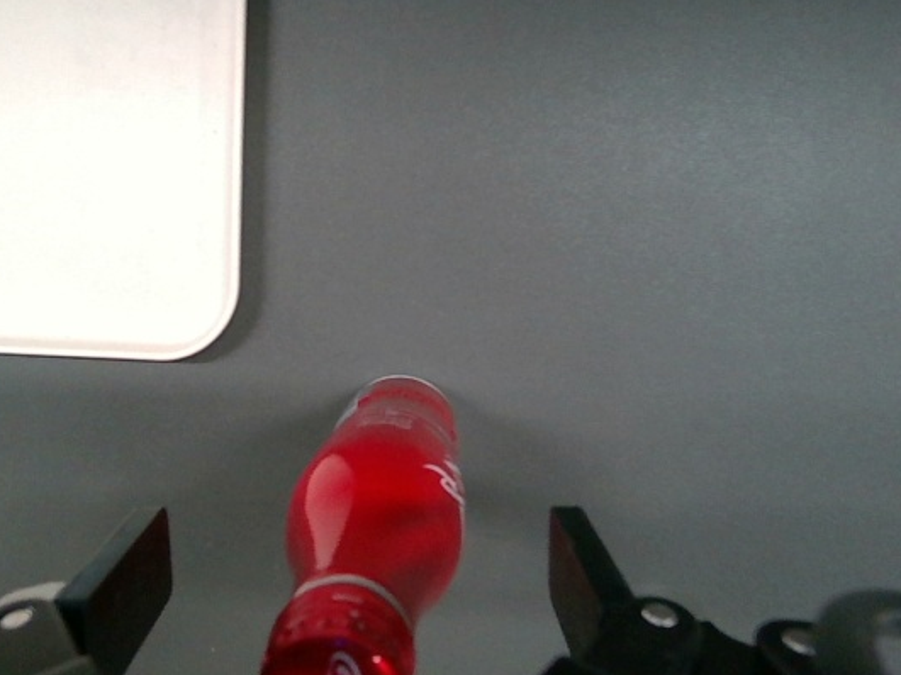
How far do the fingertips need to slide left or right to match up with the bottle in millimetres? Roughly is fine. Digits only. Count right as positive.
5
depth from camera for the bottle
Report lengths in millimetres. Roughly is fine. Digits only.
158
